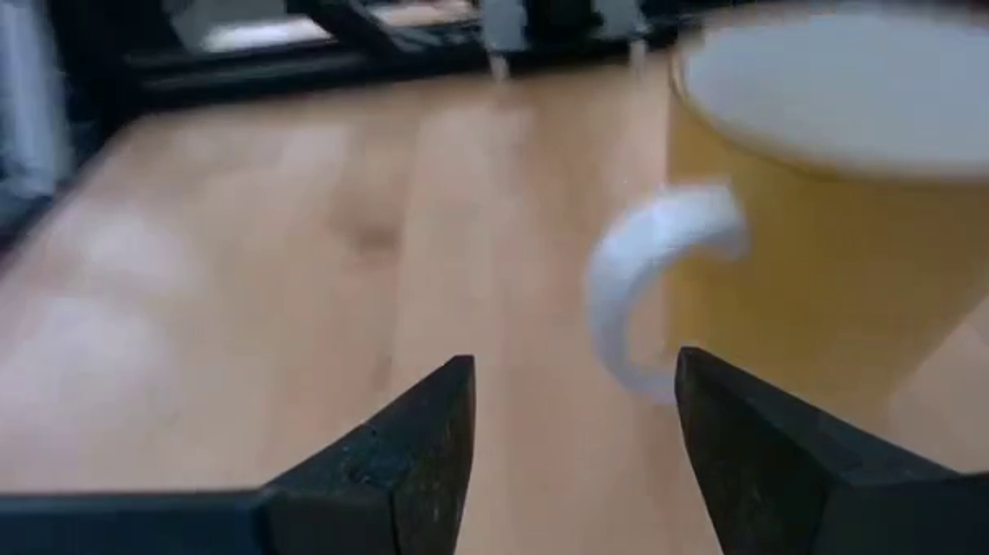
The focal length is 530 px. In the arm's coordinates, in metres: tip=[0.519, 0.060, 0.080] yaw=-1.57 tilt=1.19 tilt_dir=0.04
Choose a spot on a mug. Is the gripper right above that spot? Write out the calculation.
Mug: pixel (842, 217)
Where the gripper would land: (583, 544)
Gap right in the picture: about 0.058 m
Gap up in the picture: about 0.021 m
Picture right, in the arm's axes = (cos(yaw), sin(yaw)) = (cos(-1.57), sin(-1.57)) = (0.001, -1.000)
Picture up, in the arm's axes = (-sin(yaw), cos(yaw)) = (1.000, 0.001)
Move = gap right * picture right + gap up * picture up = 0.058 * (0.001, -1.000) + 0.021 * (1.000, 0.001) = (0.021, -0.058) m
Target = tip + move = (0.519, 0.060) + (0.021, -0.058) = (0.540, 0.002) m
Length of the move = sqrt(0.021^2 + (-0.058)^2) = 0.062 m
Lined up (within 0.02 m)? 0.062 >= 0.02, so no
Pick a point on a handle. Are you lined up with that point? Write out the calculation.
Handle: pixel (691, 221)
Where the gripper would land: (583, 544)
Gap right in the picture: about 0.030 m
Gap up in the picture: about 0.031 m
Picture right, in the arm's axes = (cos(yaw), sin(yaw)) = (cos(-1.57), sin(-1.57)) = (0.001, -1.000)
Picture up, in the arm's axes = (-sin(yaw), cos(yaw)) = (1.000, 0.001)
Move = gap right * picture right + gap up * picture up = 0.030 * (0.001, -1.000) + 0.031 * (1.000, 0.001) = (0.031, -0.030) m
Target = tip + move = (0.519, 0.060) + (0.031, -0.030) = (0.550, 0.030) m
Length of the move = sqrt(0.031^2 + (-0.030)^2) = 0.043 m
Lined up (within 0.02 m)? 0.043 >= 0.02, so no
